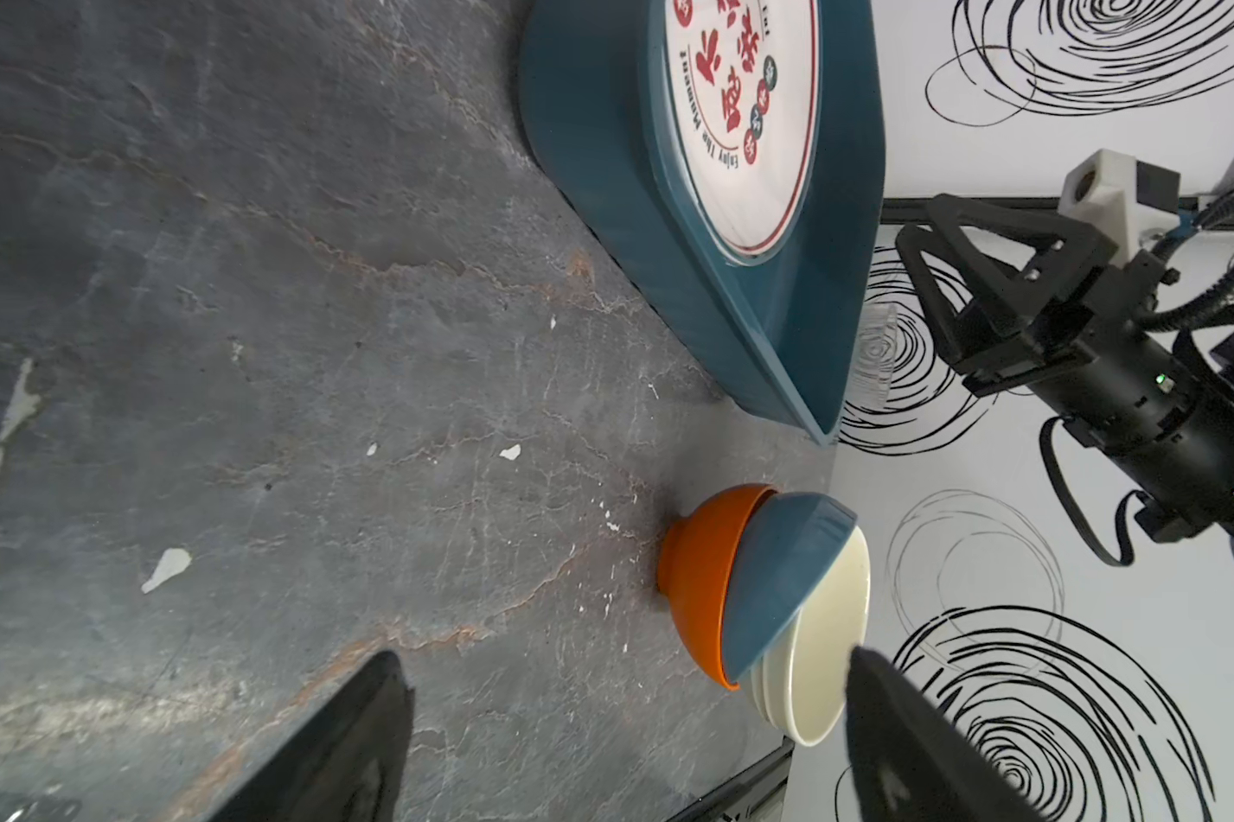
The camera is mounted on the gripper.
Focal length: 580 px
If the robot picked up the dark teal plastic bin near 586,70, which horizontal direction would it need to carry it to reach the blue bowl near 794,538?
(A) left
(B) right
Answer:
B
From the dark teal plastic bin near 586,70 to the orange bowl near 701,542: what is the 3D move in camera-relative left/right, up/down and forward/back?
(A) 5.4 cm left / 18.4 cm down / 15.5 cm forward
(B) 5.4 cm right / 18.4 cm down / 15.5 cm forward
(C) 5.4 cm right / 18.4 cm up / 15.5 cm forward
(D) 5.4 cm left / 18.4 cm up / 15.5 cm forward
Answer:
B
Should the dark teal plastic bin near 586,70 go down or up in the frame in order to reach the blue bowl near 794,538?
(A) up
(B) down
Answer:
B
